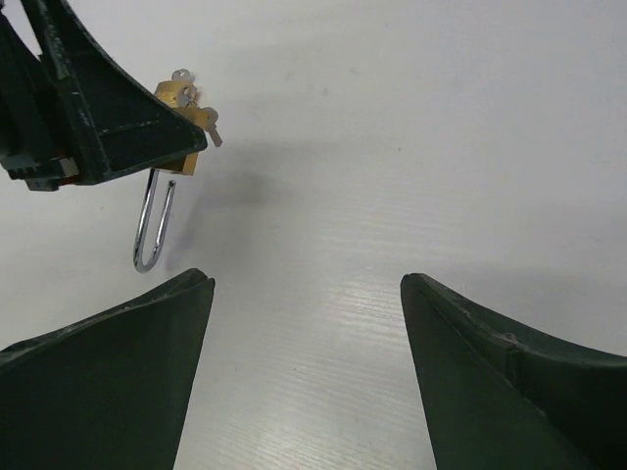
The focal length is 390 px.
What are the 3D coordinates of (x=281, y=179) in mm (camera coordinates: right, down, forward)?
(-28, -47, 325)

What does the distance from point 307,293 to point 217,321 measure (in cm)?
7.6

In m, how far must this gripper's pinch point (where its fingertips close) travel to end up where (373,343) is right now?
0.128

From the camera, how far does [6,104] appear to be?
0.170 m

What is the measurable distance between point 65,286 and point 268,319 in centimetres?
21.7

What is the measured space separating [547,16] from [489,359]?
34.5 cm

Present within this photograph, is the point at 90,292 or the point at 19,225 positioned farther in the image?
the point at 19,225

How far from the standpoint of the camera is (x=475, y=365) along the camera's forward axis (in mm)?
86

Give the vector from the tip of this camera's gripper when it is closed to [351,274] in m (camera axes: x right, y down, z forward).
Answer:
(0.029, 0.010, 0.129)

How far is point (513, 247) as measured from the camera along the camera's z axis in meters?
0.253

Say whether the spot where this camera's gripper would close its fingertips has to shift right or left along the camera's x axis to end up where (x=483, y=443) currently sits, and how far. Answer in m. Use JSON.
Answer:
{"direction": "right", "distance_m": 0.039}

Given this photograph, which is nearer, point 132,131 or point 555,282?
point 132,131

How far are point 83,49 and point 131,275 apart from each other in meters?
0.206

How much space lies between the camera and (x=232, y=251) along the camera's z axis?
12.39 inches

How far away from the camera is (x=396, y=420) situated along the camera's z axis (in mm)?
238

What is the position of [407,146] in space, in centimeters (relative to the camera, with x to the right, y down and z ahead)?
(7.3, -7.0, 30.2)

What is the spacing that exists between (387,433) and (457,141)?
8.34 inches

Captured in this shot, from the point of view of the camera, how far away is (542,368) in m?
0.062

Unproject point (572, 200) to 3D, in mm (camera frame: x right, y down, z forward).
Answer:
(171, -23, 253)

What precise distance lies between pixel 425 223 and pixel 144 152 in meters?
0.191

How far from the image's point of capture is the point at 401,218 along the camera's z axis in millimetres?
282

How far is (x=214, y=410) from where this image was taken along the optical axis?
0.896ft

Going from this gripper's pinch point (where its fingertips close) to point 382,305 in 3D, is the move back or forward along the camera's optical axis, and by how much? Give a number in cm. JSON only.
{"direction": "forward", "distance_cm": 11.5}

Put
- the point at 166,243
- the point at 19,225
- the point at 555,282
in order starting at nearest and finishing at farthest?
the point at 555,282
the point at 166,243
the point at 19,225

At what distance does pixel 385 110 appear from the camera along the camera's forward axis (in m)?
0.320

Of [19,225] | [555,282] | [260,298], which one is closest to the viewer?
[555,282]
